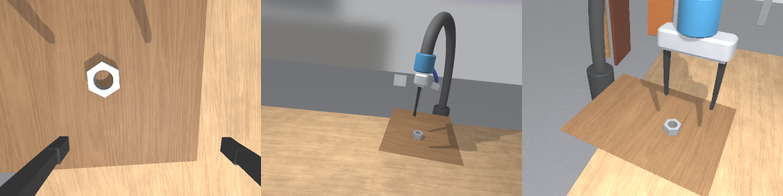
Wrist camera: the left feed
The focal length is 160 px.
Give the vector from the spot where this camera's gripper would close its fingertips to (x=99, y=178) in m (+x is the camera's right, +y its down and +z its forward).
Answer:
(-0.058, 0.098, 0.157)

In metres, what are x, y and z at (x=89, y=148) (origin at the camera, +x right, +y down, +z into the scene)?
(-0.061, 0.076, 0.245)

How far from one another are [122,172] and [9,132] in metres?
0.176

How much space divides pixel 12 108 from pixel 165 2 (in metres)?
0.246

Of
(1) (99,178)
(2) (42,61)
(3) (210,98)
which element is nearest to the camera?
(2) (42,61)

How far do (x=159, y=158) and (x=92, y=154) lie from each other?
10.3 centimetres

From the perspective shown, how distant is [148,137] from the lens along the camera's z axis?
0.805 feet

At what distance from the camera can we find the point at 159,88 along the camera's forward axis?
9.01 inches

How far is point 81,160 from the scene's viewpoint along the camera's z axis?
0.817 ft

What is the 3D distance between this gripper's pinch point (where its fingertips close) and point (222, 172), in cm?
23.6

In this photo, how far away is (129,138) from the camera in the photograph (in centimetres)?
24.4

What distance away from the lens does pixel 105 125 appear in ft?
0.780

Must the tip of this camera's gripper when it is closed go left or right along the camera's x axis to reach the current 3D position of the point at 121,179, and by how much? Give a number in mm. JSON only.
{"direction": "left", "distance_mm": 24}

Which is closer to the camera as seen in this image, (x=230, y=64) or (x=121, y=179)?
(x=230, y=64)

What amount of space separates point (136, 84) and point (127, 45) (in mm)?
53

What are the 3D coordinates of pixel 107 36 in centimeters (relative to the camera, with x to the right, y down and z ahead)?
(-3.0, -7.9, 21.0)

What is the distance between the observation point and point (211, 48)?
8.65 inches

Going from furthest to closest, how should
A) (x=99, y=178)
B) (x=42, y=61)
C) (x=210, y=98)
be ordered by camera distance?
(x=99, y=178)
(x=210, y=98)
(x=42, y=61)

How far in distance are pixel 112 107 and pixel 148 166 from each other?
111 mm

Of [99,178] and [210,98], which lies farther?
[99,178]

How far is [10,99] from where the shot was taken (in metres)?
0.222

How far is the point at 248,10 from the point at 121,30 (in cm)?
16.6

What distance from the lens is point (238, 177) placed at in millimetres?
270

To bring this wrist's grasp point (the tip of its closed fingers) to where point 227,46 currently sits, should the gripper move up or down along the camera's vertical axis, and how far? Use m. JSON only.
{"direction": "up", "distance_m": 0.098}

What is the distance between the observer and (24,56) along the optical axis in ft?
0.691

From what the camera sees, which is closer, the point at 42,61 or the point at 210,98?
the point at 42,61

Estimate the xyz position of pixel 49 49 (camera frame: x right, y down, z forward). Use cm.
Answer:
(-10.4, -6.2, 21.0)
